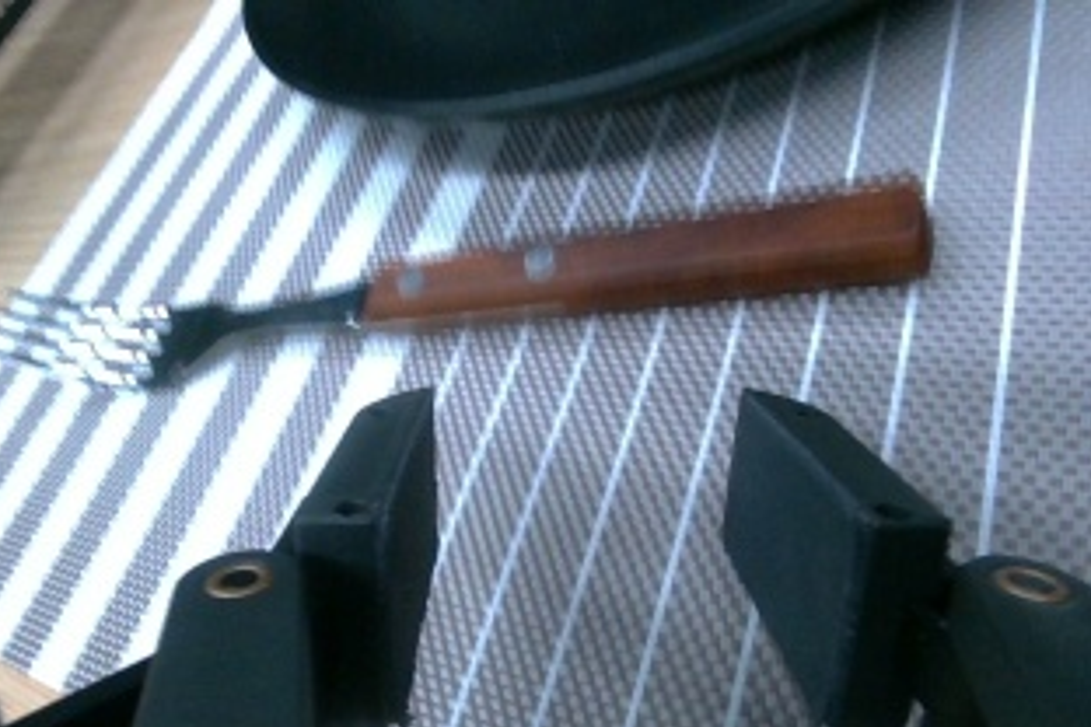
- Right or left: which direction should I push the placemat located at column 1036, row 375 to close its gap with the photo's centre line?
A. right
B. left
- B.
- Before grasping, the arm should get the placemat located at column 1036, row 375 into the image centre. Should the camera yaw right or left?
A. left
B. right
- B.
